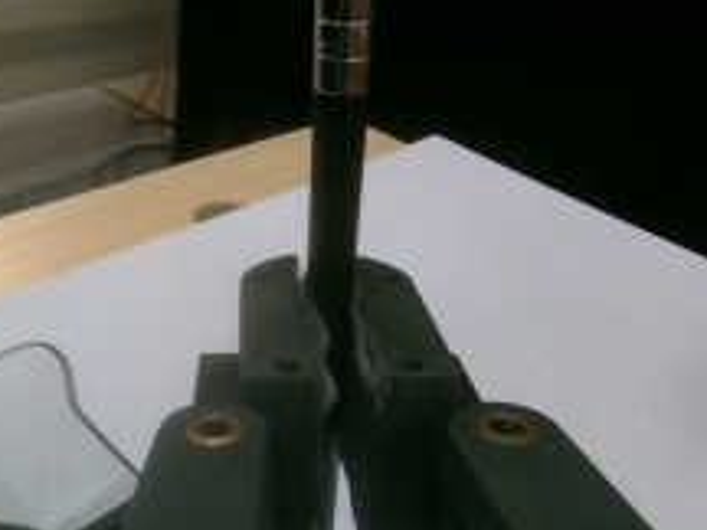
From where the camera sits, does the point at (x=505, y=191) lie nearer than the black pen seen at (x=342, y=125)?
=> No
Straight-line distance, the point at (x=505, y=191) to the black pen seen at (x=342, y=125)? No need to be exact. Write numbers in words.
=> Five hundred forty-one millimetres
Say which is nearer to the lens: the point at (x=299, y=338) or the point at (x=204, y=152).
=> The point at (x=299, y=338)
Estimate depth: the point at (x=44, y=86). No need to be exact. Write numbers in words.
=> One thousand five hundred sixty-eight millimetres
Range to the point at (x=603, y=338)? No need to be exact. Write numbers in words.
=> Four hundred fifty-seven millimetres
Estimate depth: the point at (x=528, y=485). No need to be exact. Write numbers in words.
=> Sixty-five millimetres
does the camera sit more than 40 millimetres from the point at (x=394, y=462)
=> Yes
